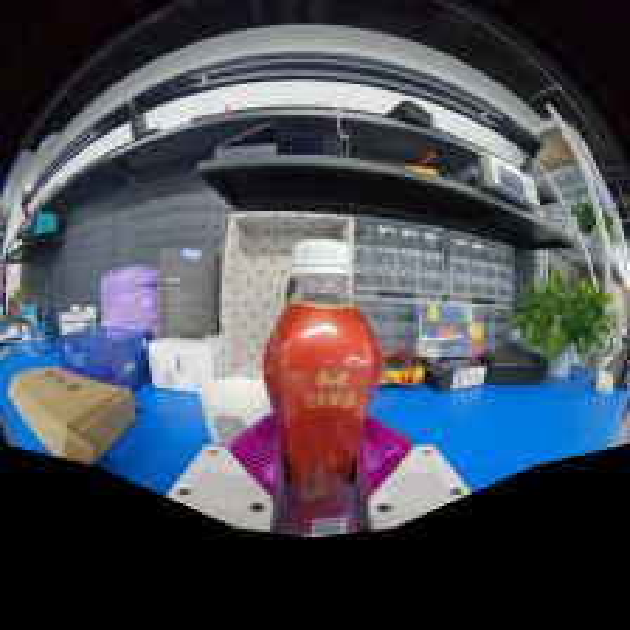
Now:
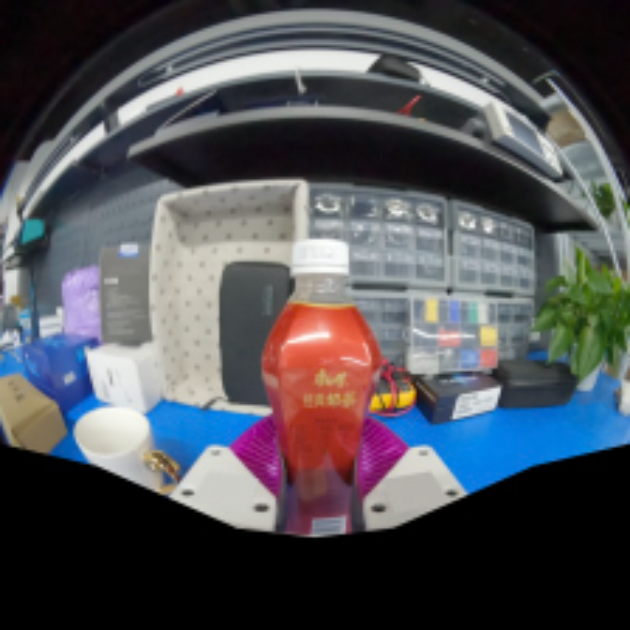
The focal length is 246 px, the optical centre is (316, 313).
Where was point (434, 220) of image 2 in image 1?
[435, 246]
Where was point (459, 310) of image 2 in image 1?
[453, 313]
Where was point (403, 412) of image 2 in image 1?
[416, 383]
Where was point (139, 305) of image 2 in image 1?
[201, 302]
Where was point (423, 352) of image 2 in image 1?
[427, 343]
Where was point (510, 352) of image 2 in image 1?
[492, 346]
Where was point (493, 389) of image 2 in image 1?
[480, 368]
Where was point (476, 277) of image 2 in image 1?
[466, 288]
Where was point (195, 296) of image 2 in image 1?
[254, 297]
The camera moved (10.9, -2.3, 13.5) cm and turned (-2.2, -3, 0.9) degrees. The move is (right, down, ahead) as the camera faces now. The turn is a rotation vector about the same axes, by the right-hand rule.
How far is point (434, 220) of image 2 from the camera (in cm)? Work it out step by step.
Same point in image 1: (435, 246)
Lens distortion: too large to triangulate
Depth by eye ≈ 40.7 cm
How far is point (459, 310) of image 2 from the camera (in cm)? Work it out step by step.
Same point in image 1: (453, 313)
Lens distortion: too large to triangulate
Depth by eye ≈ 38.6 cm
